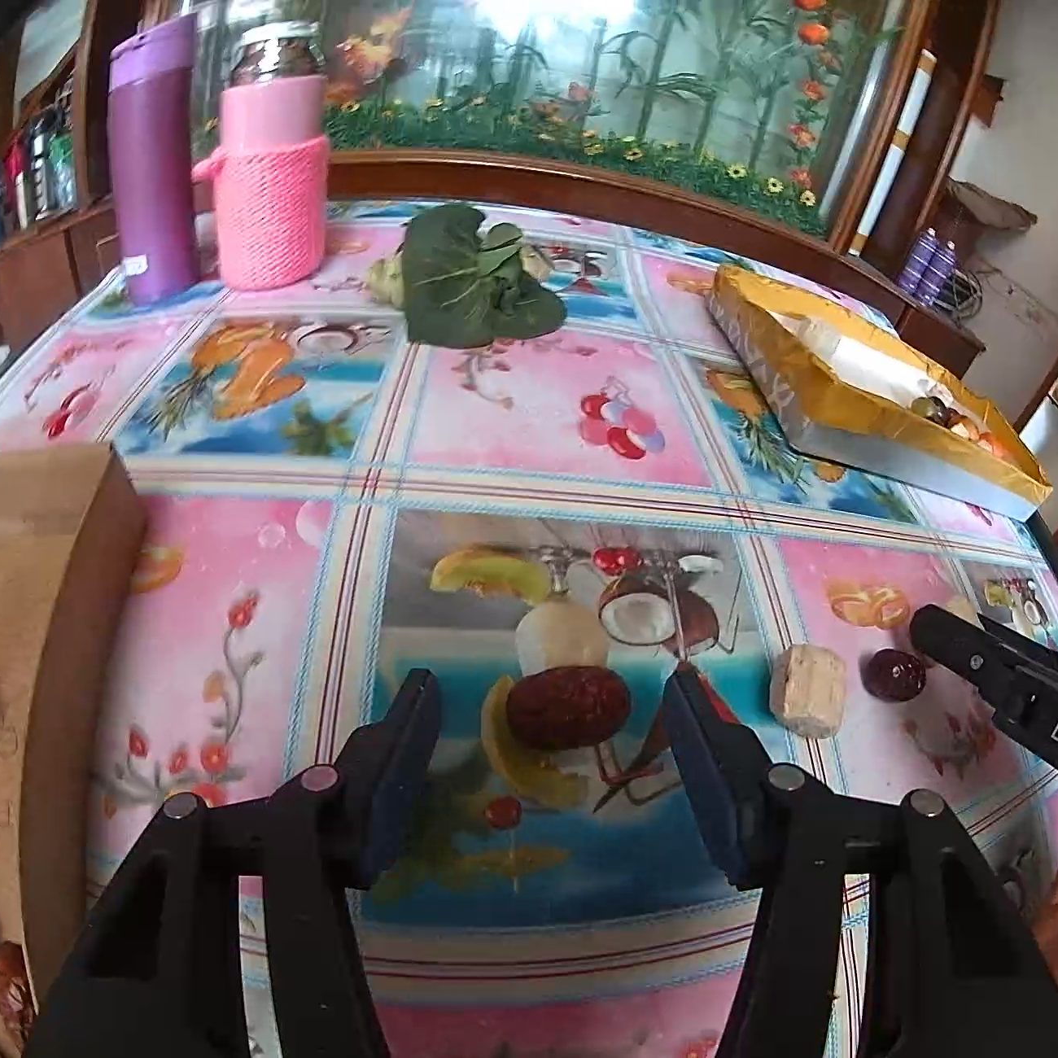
(1) If the dark round fruit @ x=891, y=674 is handed over to where the wrinkled red date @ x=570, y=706 sits, which way does it travel in the image, left or right?
Solution: Left
(2) Turn this picture upside down. Is the dark round fruit @ x=891, y=674 then on the right or left of the pink knit-covered jar?
Solution: Left
(3) Which way, right or left in the image, would the pink knit-covered jar be shoved if the wrinkled red date were pushed straight into it?
Solution: Left
(4) A robot ignoring depth compares the image sizes of the wrinkled red date and the pink knit-covered jar. Would it overestimate or underestimate the true size of the pink knit-covered jar relative to the wrinkled red date?
Solution: Underestimate
